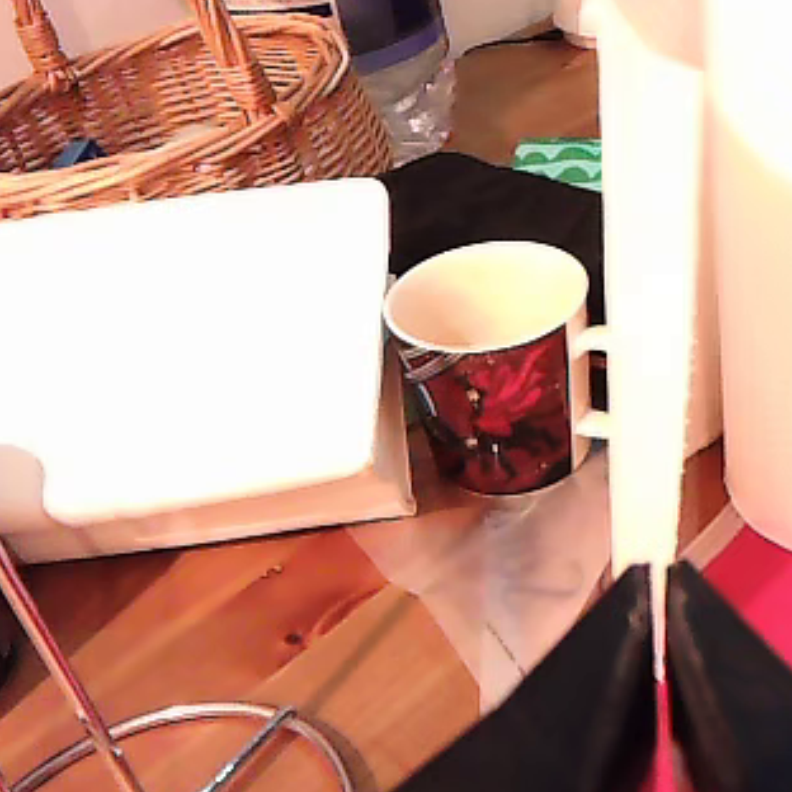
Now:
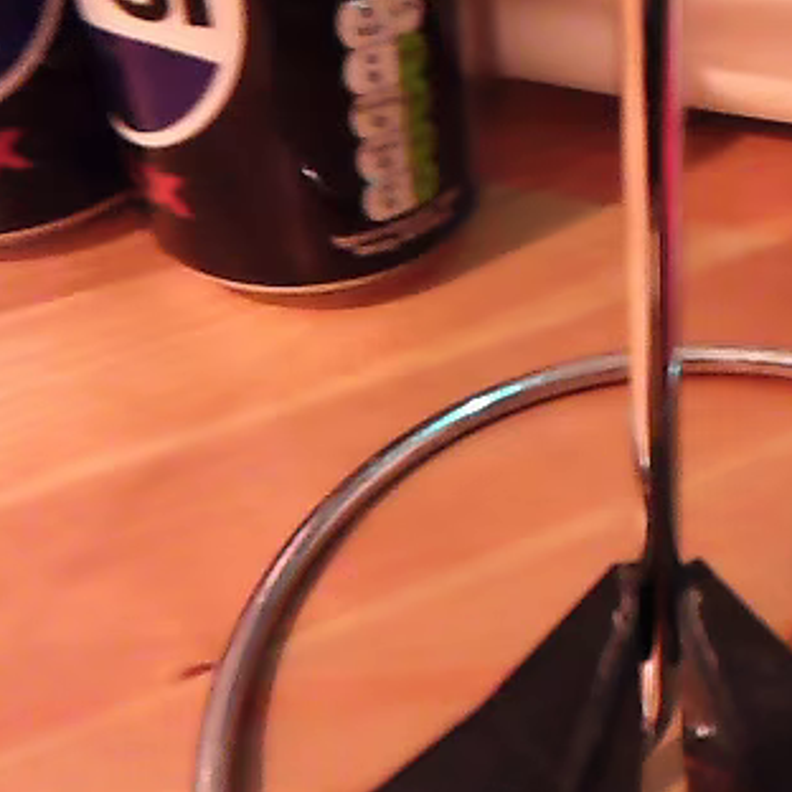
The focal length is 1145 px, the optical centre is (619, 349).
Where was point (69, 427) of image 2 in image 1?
out of view
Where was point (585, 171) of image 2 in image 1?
[87, 608]
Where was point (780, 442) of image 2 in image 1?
[187, 745]
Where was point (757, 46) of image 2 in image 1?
[150, 529]
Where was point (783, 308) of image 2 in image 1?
[192, 665]
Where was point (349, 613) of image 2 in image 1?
out of view
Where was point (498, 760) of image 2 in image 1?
on the gripper
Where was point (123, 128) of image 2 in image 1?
out of view
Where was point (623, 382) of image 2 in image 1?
[103, 741]
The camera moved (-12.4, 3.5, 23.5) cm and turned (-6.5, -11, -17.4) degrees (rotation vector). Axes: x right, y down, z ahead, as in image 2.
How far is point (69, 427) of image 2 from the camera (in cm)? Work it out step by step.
Match in image 1: out of view, so can't triangulate
Depth ≈ 18.9 cm
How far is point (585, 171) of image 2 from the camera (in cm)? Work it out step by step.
Match in image 1: (87, 608)
Lens distortion: small
Corrected for the turn = (87, 608) rotated by (6.5, 11, 17.4) degrees = (308, 338)
Shift in x = 308 − 585 = -277 px
Pixels from centre = 308 − 619 = -311 px
Depth = (focal length × move right − pixels from centre × move ahead) / shift = (1145 × (-12.4) − (-311) × 23.5) / (-277) = (-14198 − (-7308.5)) / (-277) = -6889.5 / (-277) = 24.9 cm
